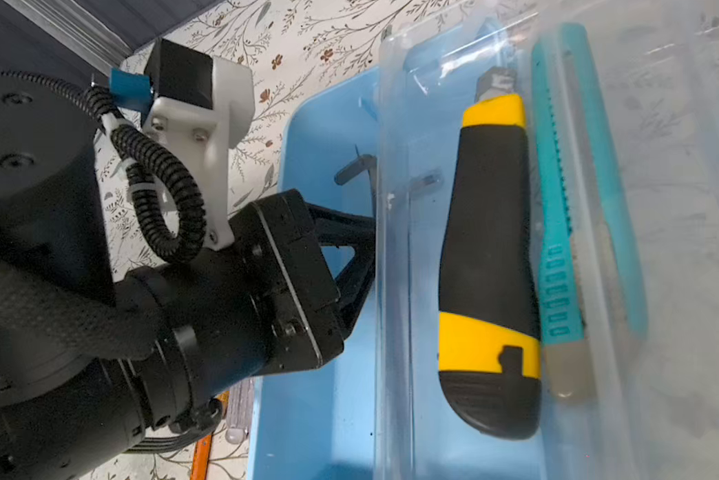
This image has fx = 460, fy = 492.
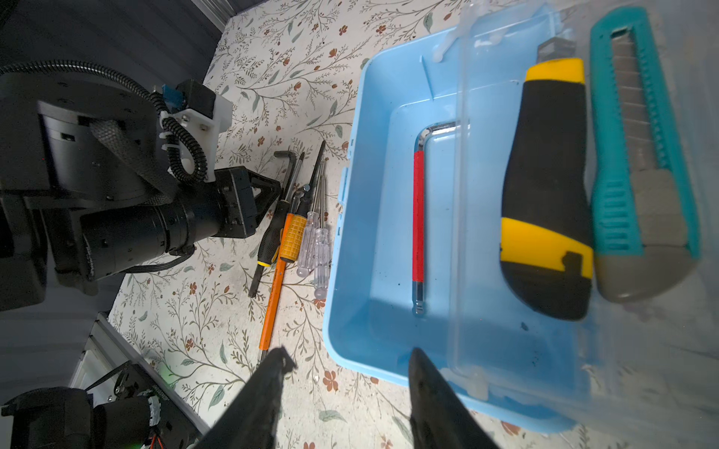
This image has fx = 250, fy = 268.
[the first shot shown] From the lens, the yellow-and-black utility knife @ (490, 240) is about 191 mm away.
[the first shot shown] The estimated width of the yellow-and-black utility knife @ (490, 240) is 35 mm.
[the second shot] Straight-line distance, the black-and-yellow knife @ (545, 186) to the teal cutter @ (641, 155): 42 mm.
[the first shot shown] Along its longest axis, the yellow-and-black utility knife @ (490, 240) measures 164 mm.
